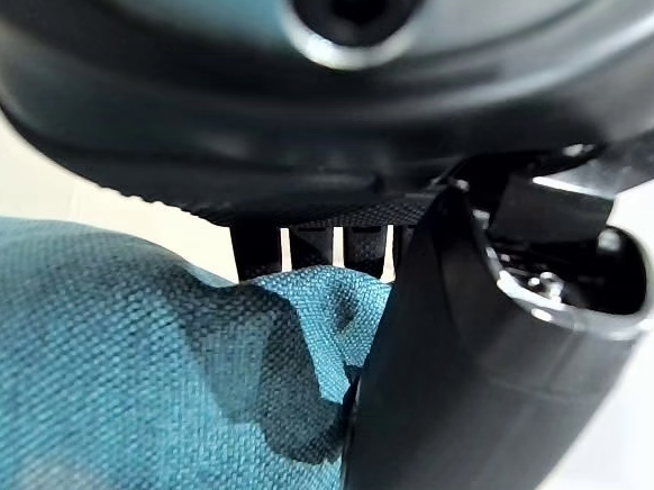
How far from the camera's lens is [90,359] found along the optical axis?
91 mm

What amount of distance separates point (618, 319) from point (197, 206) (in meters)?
0.090

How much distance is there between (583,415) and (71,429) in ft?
0.396

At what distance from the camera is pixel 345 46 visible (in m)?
0.054

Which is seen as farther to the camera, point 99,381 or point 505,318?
point 99,381

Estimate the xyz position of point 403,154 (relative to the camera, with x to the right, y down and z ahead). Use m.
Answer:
(0.015, -0.018, 0.067)

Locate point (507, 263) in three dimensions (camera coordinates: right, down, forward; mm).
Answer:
(40, 4, 73)

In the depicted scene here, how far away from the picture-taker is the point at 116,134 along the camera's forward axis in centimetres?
6.7

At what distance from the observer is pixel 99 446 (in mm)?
85

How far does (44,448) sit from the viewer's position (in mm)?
83

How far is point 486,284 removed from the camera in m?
0.062

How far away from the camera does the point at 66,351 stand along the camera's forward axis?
91 mm

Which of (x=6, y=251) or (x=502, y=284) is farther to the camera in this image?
(x=6, y=251)

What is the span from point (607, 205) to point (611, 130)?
0.047 feet

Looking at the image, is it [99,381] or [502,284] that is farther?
[99,381]

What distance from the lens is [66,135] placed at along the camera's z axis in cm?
6.9

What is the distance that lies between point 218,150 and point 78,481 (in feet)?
0.284

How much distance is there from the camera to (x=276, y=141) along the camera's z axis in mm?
66

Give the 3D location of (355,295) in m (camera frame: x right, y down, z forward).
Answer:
(0.009, 0.015, 0.099)

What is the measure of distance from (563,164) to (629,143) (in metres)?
0.017

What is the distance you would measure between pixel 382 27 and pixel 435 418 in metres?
0.079
